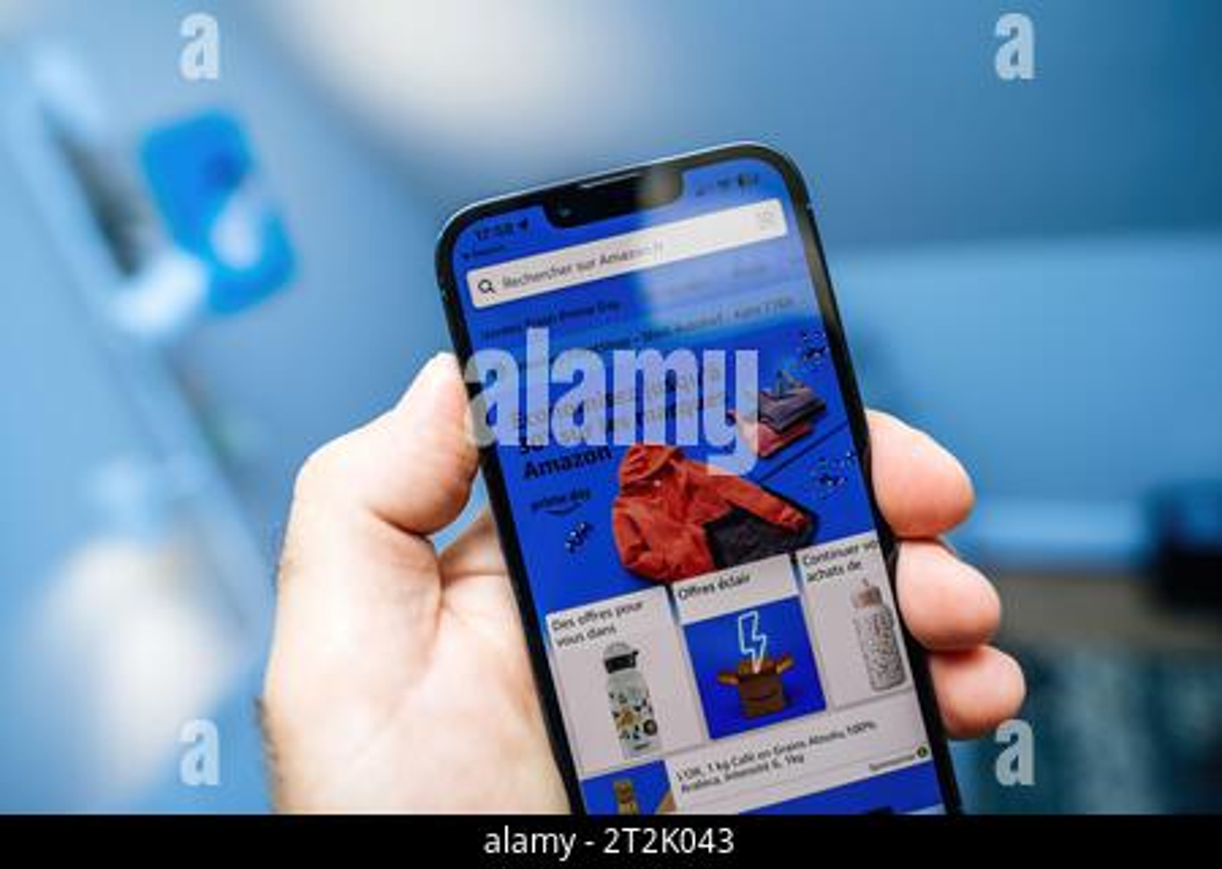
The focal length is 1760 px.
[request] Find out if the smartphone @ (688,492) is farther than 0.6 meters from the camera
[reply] nope
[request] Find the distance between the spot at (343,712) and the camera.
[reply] 0.336 meters
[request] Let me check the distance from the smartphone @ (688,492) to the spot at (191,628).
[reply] 0.172 meters
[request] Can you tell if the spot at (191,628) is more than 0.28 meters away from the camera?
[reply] yep
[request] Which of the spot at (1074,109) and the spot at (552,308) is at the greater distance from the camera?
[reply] the spot at (1074,109)
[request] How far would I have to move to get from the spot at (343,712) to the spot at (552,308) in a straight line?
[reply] 0.087 meters
